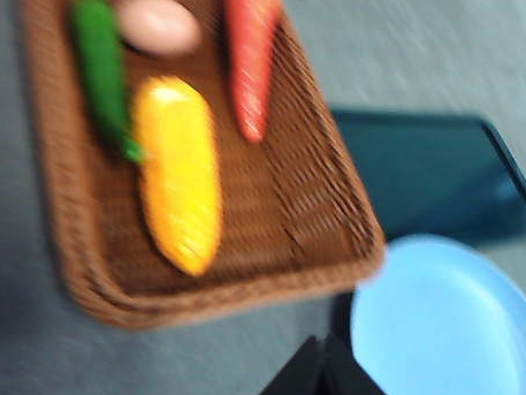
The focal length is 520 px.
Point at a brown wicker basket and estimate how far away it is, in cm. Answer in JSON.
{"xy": [326, 207], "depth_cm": 37.9}
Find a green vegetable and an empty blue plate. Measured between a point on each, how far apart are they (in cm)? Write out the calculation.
Green vegetable: pixel (101, 68), depth ≈ 35.4 cm
Empty blue plate: pixel (458, 356), depth ≈ 42.1 cm
Gap in the image plane ≈ 33.3 cm
Depth gap = 42.1 − 35.4 = 6.7 cm
Distance = √(gap in the image plane² + depth gap²) = √(33.3² + 6.7²) = 34.0 cm
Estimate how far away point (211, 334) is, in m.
0.34
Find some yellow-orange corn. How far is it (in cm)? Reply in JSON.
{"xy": [180, 173], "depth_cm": 32.0}
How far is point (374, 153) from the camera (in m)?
0.50
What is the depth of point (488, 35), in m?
0.76
